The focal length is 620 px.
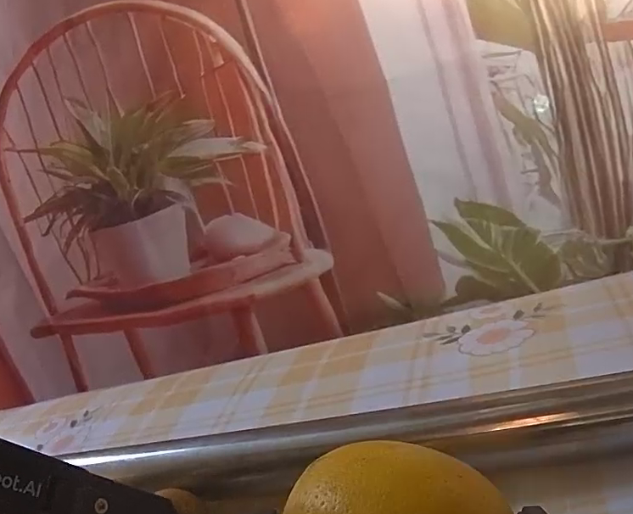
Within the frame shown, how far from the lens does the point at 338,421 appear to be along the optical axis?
23.1cm

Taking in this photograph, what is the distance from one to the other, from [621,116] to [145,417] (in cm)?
45.9

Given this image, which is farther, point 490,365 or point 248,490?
point 490,365

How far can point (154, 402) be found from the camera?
384 millimetres

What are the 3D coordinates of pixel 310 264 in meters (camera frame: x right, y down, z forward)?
(-0.007, 0.008, 0.691)

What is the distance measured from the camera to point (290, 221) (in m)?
0.680

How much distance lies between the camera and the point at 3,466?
0.144 m

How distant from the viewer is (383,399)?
292 mm

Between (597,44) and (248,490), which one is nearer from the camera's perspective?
(248,490)

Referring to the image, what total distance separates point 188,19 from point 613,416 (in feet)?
1.887

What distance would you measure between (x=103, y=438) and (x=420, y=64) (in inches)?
16.46

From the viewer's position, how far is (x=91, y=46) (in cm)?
66.6

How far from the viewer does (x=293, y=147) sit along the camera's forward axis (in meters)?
0.647

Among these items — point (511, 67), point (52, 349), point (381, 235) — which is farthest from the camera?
point (52, 349)

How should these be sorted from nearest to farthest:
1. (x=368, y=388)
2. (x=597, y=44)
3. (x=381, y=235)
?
1. (x=368, y=388)
2. (x=597, y=44)
3. (x=381, y=235)

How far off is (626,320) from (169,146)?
1.746 ft

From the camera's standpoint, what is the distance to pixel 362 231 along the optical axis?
2.162ft

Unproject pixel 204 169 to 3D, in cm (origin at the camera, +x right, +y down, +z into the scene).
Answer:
(-12.1, -9.7, 68.4)

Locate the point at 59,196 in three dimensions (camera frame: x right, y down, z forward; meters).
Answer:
(-0.323, -0.086, 0.760)

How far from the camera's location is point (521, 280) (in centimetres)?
61.3

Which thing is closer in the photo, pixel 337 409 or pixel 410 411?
pixel 410 411

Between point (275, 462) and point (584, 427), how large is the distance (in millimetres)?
114

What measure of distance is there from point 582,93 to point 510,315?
11.60 inches
